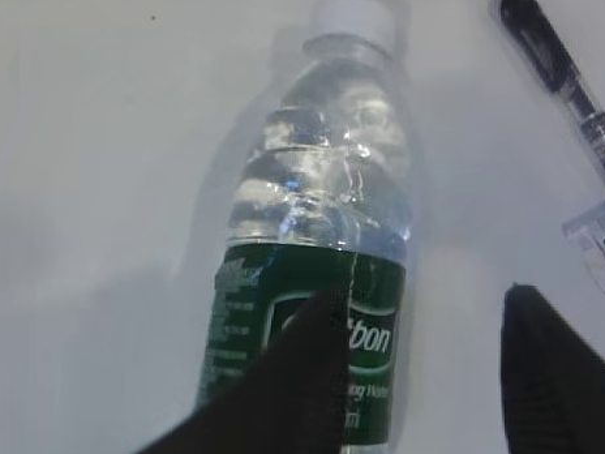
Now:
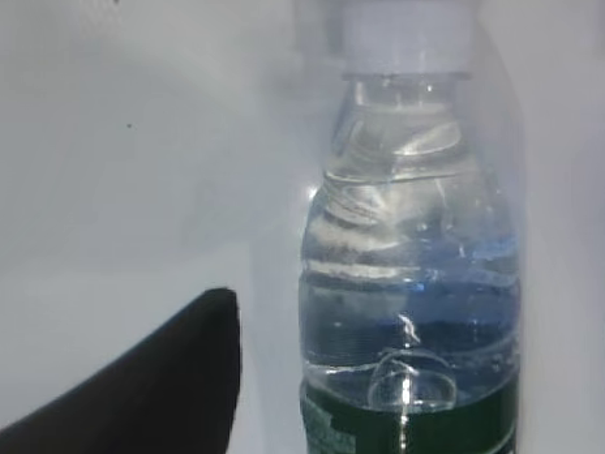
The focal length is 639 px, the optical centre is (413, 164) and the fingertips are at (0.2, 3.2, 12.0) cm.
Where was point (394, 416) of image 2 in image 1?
[296, 248]
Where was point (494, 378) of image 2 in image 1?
[388, 247]
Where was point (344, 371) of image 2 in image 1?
[263, 216]
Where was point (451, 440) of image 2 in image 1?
[341, 276]
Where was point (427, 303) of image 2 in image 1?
[340, 168]
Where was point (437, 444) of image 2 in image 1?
[329, 276]
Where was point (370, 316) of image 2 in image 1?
[294, 172]
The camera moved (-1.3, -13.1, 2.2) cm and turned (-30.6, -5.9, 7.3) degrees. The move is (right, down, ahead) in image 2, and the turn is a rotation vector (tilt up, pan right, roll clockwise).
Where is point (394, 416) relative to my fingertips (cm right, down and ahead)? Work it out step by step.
Match in image 1: (296, 248)
Lens distortion: small
Corrected for the turn = (296, 248) rotated by (30.6, 5.9, -7.3) degrees = (348, -95)
Parallax in y = -95 - 416 = -511 px
Pixels from centre = -95 - 164 = -259 px
Depth = (focal length · move down - pixels from centre · move ahead) / parallax = (639 · (-13.1) - (-259) · 2.2) / (-511) = (-8370.9 - (-569.8)) / (-511) = -7801.1 / (-511) = 15.3 cm
Right of the camera = (x - centre x) · depth / focal length = (394 - 413) · 15.3 / 639 = -0.5 cm
Down from the camera = (y - centre y) · depth / focal length = (416 - 164) · 15.3 / 639 = 6.0 cm
From the fingertips = (right, down, depth) - fingertips = (-0.5, 6.0, 15.3) - (0.2, 3.2, 12.0) = (-0.7, 2.8, 3.3) cm
Is that point where the fingertips would close? no
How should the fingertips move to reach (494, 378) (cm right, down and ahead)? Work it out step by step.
Match in image 1: (388, 247)
Lens distortion: small
Corrected for the turn = (388, 247) rotated by (30.6, 5.9, -7.3) degrees = (444, -111)
Parallax in y = -111 - 378 = -489 px
Pixels from centre = -111 - 164 = -275 px
Depth = (focal length · move down - pixels from centre · move ahead) / parallax = (639 · (-13.1) - (-275) · 2.2) / (-489) = (-8370.9 - (-605)) / (-489) = -7765.9 / (-489) = 15.9 cm
Right of the camera = (x - centre x) · depth / focal length = (494 - 413) · 15.9 / 639 = 2.0 cm
Down from the camera = (y - centre y) · depth / focal length = (378 - 164) · 15.9 / 639 = 5.3 cm
From the fingertips = (right, down, depth) - fingertips = (2.0, 5.3, 15.9) - (0.2, 3.2, 12.0) = (1.8, 2.1, 3.9) cm
Is that point where the fingertips would close? no
